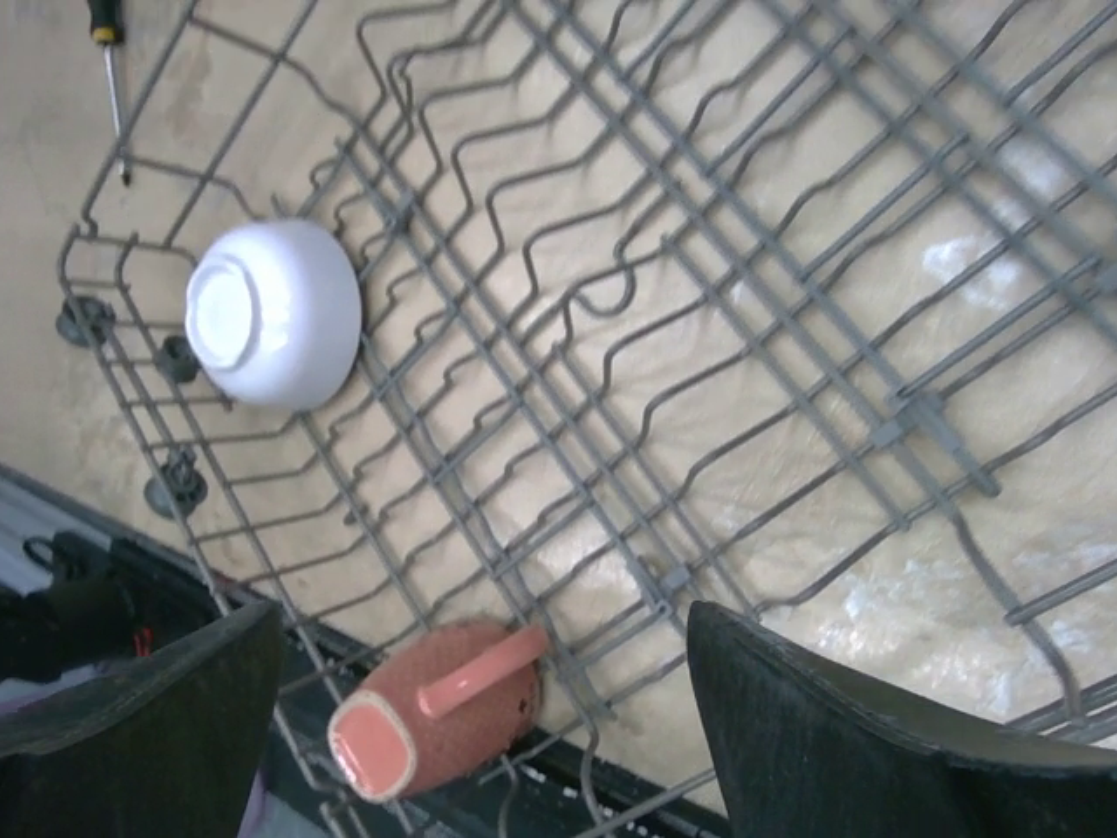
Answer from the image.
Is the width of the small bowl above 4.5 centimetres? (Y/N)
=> Y
